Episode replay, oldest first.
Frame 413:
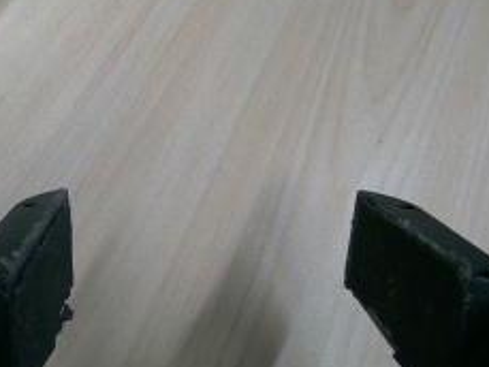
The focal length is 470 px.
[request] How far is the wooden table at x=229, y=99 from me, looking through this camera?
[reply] 5.8 inches
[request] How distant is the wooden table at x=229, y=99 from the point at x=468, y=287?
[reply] 3.7 inches
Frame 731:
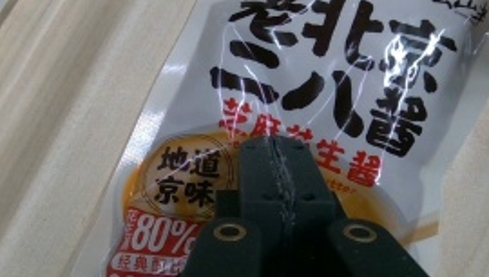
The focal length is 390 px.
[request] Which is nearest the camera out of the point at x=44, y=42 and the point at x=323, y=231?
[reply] the point at x=323, y=231
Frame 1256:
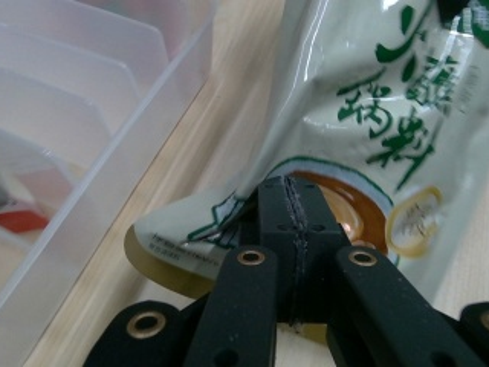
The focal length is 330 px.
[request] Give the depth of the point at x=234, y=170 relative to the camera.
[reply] 7.5 inches
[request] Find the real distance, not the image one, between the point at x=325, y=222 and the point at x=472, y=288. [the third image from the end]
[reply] 2.8 inches
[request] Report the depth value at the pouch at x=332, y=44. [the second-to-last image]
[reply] 4.1 inches
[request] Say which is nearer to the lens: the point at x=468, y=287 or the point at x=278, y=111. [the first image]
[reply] the point at x=468, y=287
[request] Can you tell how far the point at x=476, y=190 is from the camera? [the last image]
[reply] 7.1 inches
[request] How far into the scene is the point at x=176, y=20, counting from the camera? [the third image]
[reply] 7.3 inches
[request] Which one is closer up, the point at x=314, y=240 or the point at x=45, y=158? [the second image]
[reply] the point at x=314, y=240
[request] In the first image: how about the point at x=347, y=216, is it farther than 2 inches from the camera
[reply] yep
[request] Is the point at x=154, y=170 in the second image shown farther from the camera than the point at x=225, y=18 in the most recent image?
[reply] nope
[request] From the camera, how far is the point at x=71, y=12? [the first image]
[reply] 5.7 inches
